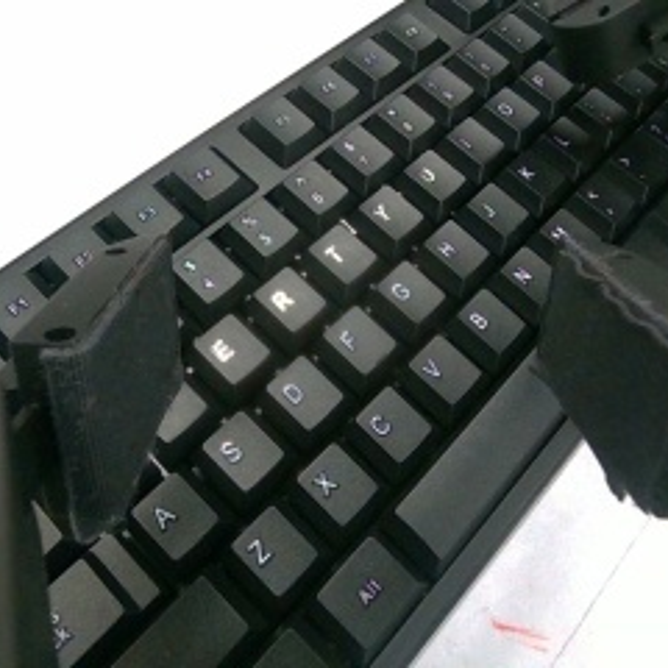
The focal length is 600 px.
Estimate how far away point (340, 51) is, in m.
0.188
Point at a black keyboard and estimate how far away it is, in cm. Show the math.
Pixel: (366, 210)
Edges: (230, 117), (508, 530)
Size in the image = √((508 - 230)² + (530 - 117)²) = 498 px
Actual size ≈ 13.2 cm
Depth = focal length × actual size / size in the image = 600 × 13.2 / 498 = 15.9 cm
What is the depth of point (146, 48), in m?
0.202
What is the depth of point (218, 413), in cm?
13.7
